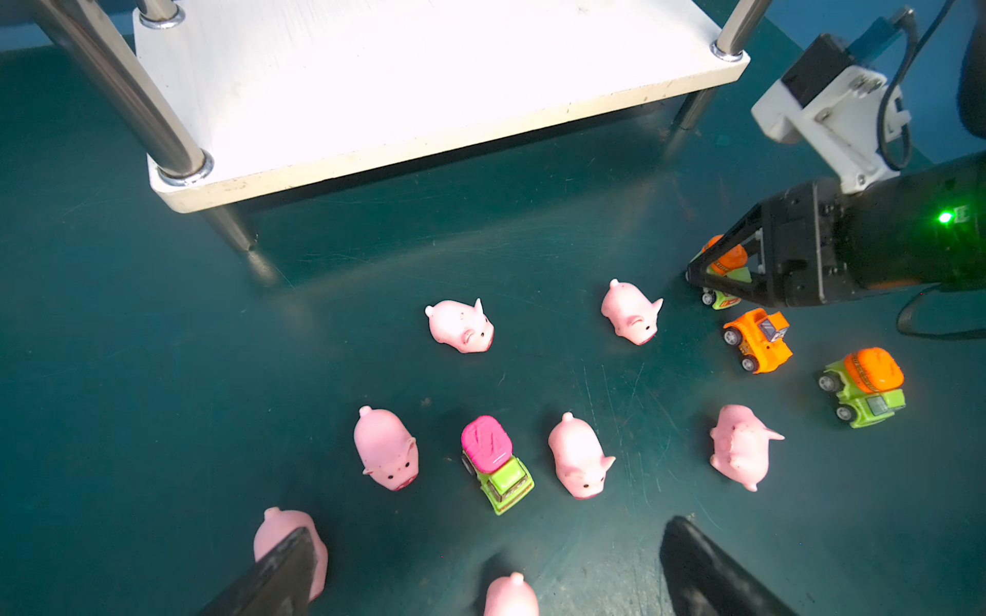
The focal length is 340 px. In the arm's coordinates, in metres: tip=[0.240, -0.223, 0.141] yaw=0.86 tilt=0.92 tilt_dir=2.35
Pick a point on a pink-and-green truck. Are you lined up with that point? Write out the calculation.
Pink-and-green truck: pixel (495, 464)
Spot straight below the gripper: (459, 529)
Gap right in the image ≈ 0.018 m
Gap up in the image ≈ 0.031 m
Image right, in the arm's axes = (cos(yaw), sin(yaw)) = (cos(0.86), sin(0.86)) = (0.652, 0.758)
Image up, in the arm's axes = (-sin(yaw), cos(yaw)) = (-0.758, 0.652)
Move = gap right × image right + gap up × image up = 0.018 × (0.652, 0.758) + 0.031 × (-0.758, 0.652) = (-0.012, 0.034) m
Target = tip + move = (0.240, -0.223) + (-0.012, 0.034) = (0.228, -0.189) m
Distance to move = √((-0.012)² + 0.034²) = 0.036 m
Lined up (within 0.02 m)? 0.036 ≥ 0.02, so no
